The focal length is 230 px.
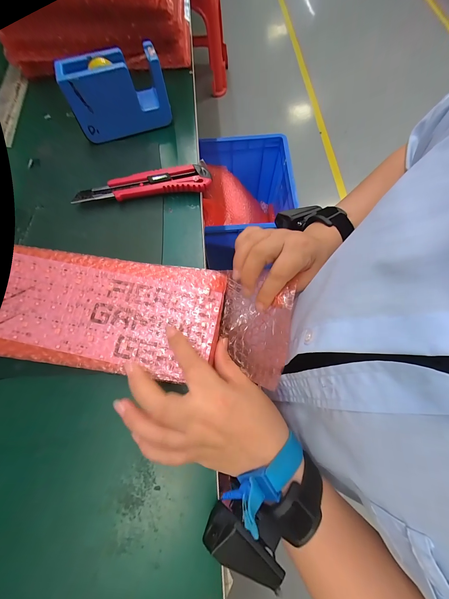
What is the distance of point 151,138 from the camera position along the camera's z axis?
13.29 inches

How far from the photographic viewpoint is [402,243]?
144 mm

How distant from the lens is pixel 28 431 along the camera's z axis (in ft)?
0.761

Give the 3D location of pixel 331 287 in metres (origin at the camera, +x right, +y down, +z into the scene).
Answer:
(0.086, -0.009, 0.181)

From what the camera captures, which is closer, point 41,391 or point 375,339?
point 375,339

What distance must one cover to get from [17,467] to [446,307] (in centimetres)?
37.8

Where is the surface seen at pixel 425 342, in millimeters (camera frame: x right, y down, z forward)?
(116, 24, 130)

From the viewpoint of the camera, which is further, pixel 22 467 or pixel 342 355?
pixel 22 467

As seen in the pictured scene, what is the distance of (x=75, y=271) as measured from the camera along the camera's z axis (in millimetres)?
252

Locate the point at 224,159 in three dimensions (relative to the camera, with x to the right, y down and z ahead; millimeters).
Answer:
(1, -561, 905)

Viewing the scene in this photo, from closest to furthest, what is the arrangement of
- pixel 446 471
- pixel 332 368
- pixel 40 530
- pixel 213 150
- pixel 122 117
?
1. pixel 446 471
2. pixel 332 368
3. pixel 40 530
4. pixel 122 117
5. pixel 213 150

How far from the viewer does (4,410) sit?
23.5 cm

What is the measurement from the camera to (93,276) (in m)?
0.250

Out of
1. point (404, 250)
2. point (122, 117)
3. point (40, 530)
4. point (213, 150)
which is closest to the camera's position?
point (404, 250)

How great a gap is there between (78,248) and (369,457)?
37.2 centimetres

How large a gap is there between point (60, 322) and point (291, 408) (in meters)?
0.261

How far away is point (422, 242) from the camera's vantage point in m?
0.136

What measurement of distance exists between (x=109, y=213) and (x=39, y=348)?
0.591 ft

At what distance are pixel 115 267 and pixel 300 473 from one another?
26.5cm

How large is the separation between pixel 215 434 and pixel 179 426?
0.029m

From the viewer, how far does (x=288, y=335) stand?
20.9 centimetres

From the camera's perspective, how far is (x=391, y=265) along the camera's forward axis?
0.474 ft
